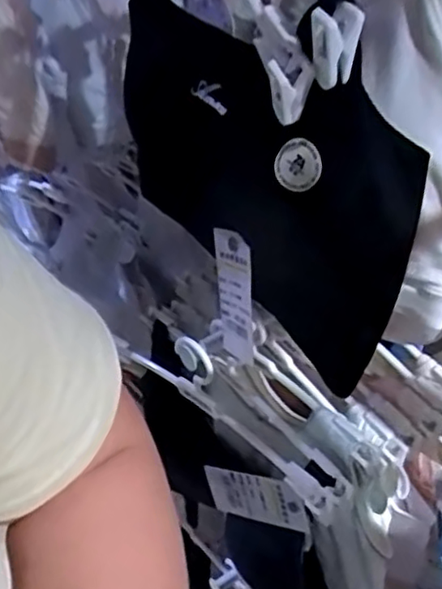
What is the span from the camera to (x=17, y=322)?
252 mm

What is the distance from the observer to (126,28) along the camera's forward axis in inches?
24.39

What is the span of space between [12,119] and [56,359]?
390 mm

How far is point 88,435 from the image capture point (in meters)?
0.28

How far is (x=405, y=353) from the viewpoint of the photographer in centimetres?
55.2

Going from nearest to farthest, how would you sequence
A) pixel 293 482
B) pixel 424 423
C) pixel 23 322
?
pixel 23 322
pixel 293 482
pixel 424 423

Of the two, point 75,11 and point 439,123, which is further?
point 75,11

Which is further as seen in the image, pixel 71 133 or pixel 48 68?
pixel 71 133

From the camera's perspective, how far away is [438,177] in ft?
1.08

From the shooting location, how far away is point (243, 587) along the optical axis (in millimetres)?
699

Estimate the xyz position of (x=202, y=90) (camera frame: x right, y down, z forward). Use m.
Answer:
(-0.011, -0.117, 0.380)

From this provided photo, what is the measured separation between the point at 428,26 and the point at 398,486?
33.4 centimetres

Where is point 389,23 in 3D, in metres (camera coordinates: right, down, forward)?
(0.078, -0.125, 0.310)

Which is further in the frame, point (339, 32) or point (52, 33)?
point (52, 33)

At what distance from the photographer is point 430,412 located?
0.51m

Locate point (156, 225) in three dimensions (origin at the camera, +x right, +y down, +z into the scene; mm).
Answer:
(-74, -79, 751)

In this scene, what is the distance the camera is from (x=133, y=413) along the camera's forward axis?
0.35 meters

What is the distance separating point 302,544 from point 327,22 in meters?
0.38

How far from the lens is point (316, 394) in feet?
1.69

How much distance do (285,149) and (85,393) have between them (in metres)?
0.15

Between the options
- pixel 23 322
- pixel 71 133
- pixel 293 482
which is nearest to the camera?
pixel 23 322

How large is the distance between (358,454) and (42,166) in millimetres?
385

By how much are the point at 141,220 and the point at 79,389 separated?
0.48 metres
